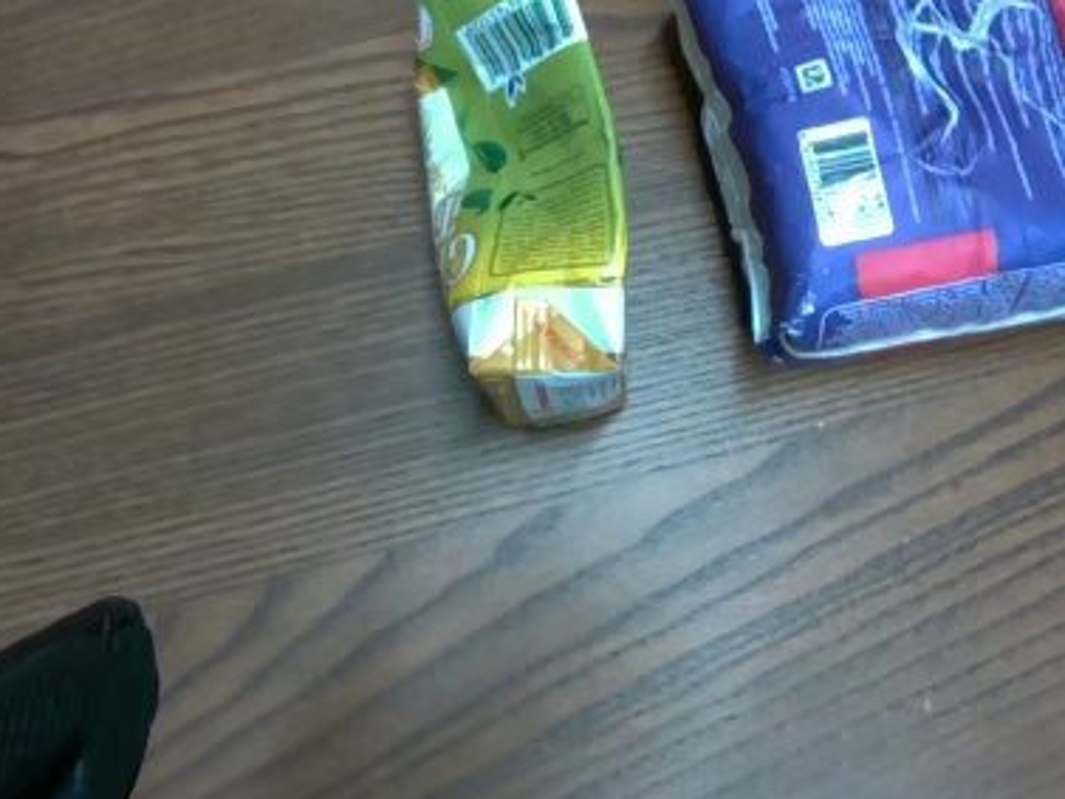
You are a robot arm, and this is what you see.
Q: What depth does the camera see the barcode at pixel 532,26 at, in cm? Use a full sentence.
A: The barcode at pixel 532,26 is at a depth of 24.3 cm.
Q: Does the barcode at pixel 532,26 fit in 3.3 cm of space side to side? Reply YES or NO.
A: YES.
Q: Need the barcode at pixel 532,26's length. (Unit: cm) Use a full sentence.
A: Physically, the barcode at pixel 532,26 is about 3.3 cm in length.
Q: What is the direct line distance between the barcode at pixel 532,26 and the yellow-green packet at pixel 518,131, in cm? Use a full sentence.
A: A straight line from the barcode at pixel 532,26 to the yellow-green packet at pixel 518,131 would be 2.8 cm long.
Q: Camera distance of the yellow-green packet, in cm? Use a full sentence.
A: Measured from the camera, the yellow-green packet is 25.0 cm away.
